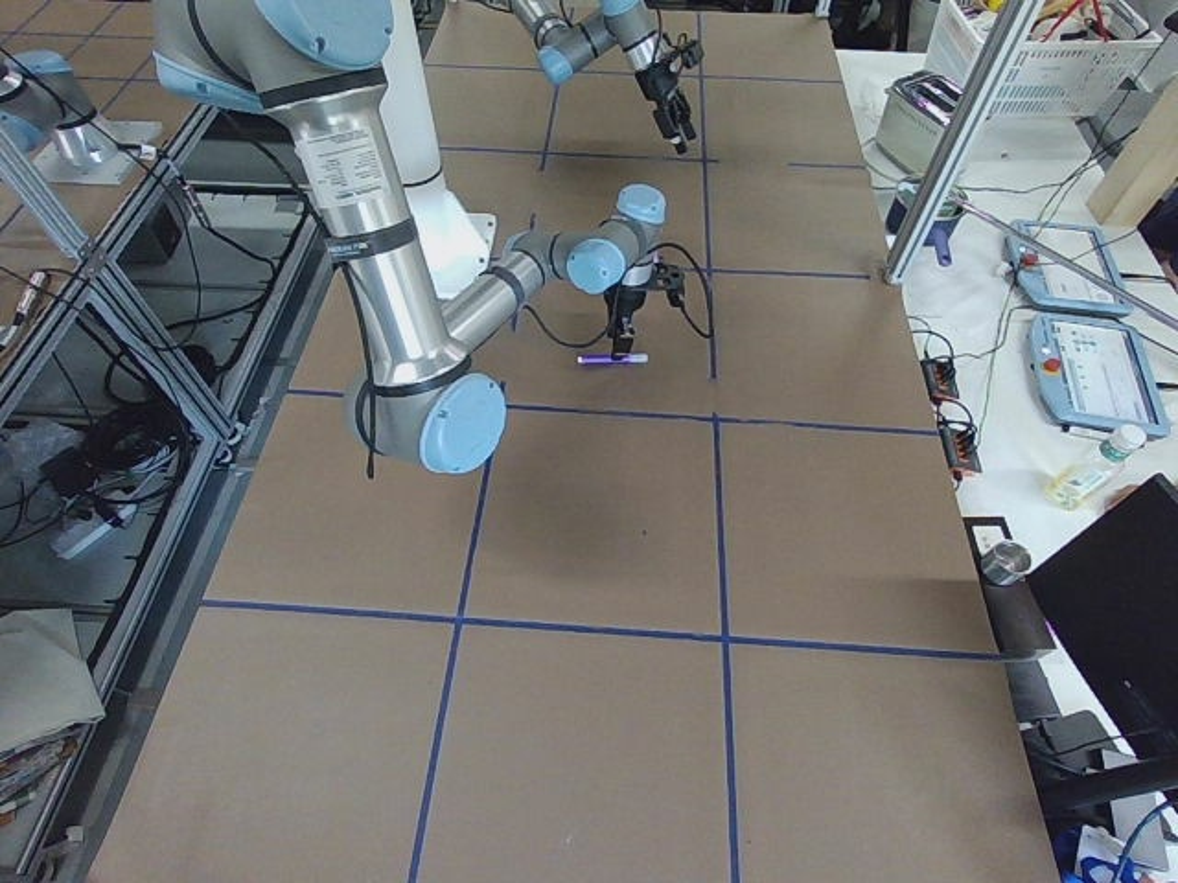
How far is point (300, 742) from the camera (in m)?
0.928
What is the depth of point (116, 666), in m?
1.716
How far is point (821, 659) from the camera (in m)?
0.991
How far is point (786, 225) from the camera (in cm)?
156.2
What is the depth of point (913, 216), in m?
1.323
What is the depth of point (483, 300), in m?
0.978
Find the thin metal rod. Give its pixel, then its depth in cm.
(1147, 309), 150.4 cm
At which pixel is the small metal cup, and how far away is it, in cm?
(1007, 563), 108.9 cm
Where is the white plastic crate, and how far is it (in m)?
(1072, 57), 1.844 m
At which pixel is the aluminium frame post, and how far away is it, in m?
(972, 126), 1.136 m
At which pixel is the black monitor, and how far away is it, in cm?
(1110, 587), 85.3 cm
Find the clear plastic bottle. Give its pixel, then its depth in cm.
(1072, 488), 121.2 cm
